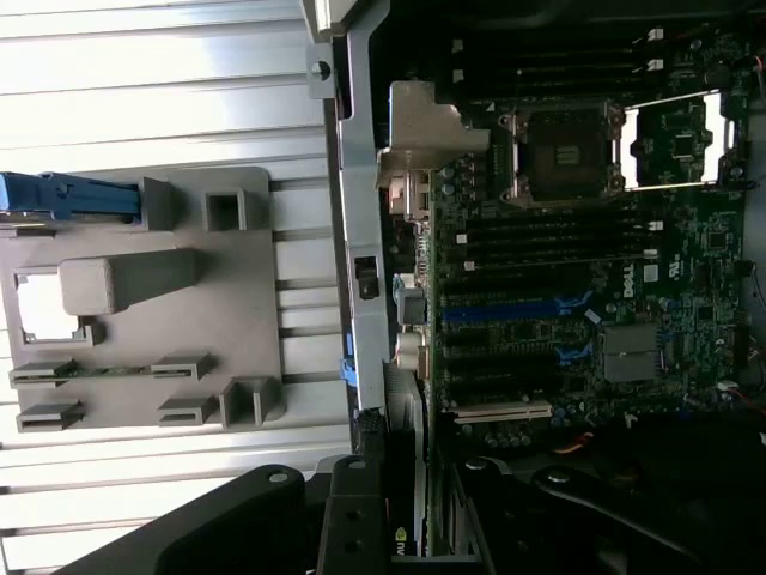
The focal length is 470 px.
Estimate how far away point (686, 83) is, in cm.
35.1
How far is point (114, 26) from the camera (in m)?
0.352
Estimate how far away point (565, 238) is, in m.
0.362
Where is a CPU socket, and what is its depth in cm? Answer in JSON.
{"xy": [563, 143], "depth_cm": 35.2}
